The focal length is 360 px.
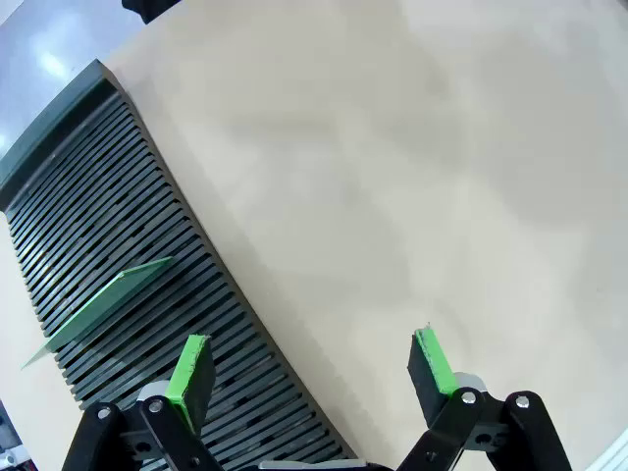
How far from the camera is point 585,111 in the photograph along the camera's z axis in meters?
0.243

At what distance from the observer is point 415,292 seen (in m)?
0.240

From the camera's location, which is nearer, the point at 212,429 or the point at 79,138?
the point at 212,429

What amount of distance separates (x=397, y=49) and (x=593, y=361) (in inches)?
12.24

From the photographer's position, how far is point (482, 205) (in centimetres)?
24.3

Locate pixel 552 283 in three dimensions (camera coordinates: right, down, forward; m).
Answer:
(0.185, 0.033, 0.229)

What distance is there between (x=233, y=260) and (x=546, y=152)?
0.265 m

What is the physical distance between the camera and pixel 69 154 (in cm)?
25.8

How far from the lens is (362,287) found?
244 mm

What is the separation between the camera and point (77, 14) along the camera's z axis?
4.521ft

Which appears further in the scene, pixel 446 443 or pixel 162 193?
pixel 162 193

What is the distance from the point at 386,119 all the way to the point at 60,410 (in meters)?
0.386

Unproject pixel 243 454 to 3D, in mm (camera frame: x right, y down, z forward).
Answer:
(-48, 149, 213)

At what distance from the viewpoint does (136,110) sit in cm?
28.1

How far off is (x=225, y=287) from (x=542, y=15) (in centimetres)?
39.9

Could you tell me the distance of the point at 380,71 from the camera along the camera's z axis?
0.264 m
